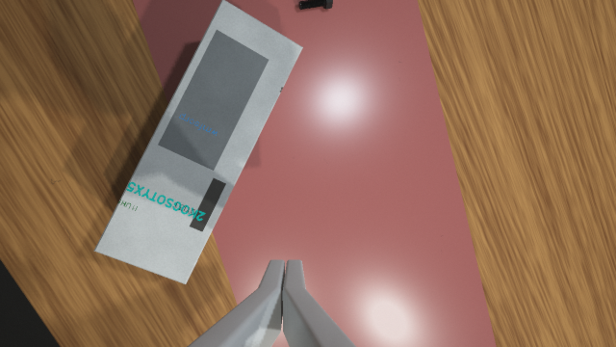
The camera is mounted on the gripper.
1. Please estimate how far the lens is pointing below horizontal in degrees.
77 degrees
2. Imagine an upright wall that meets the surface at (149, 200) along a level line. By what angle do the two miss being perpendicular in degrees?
0 degrees
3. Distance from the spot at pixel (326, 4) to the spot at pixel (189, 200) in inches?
6.9 inches
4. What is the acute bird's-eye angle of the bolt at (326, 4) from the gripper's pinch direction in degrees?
14 degrees
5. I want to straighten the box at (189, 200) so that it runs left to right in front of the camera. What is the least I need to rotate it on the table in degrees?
63 degrees
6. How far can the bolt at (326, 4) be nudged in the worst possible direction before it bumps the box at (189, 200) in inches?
1.8 inches
